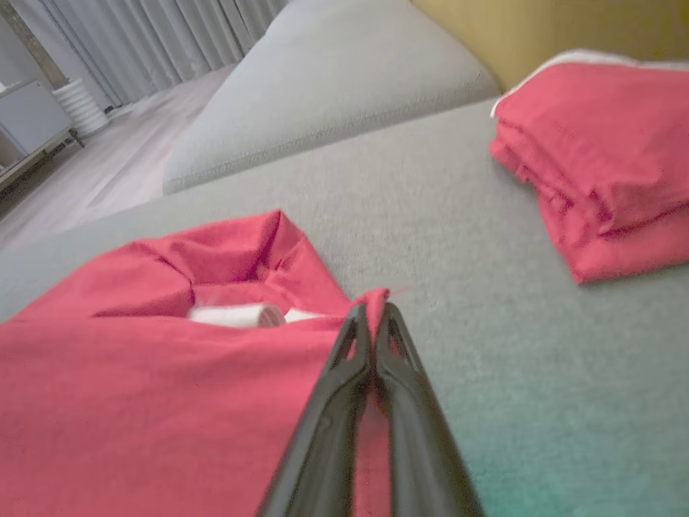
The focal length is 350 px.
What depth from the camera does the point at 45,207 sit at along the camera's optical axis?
1.928 m

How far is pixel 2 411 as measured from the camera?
0.137 m

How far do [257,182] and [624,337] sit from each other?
303mm

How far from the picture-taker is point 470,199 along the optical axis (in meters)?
0.214

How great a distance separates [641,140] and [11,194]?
3257mm

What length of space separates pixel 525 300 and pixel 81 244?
0.402m

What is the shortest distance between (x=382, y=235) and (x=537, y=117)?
0.105 m

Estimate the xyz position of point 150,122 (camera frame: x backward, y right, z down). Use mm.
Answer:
(-2614, -1348, -943)

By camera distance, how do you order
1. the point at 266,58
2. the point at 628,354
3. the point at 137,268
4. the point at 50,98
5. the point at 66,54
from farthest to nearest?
1. the point at 66,54
2. the point at 50,98
3. the point at 266,58
4. the point at 137,268
5. the point at 628,354

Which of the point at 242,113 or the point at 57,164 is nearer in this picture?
the point at 242,113

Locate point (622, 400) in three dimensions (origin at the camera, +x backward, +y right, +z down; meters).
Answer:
(-0.113, 0.099, 0.050)

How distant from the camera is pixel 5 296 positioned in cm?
33.0

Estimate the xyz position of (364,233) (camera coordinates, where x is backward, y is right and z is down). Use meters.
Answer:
(-0.219, 0.013, -0.015)

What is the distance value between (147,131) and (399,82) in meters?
2.423

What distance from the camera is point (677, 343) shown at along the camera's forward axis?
0.394ft

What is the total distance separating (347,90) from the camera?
1.776ft

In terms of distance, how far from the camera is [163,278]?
18.8cm

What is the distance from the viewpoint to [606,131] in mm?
162

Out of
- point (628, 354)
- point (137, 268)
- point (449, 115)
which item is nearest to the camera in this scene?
point (628, 354)

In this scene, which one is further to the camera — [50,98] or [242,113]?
[50,98]

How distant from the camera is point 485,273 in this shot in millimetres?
169

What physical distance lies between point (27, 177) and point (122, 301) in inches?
129.23

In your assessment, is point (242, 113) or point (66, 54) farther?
point (66, 54)
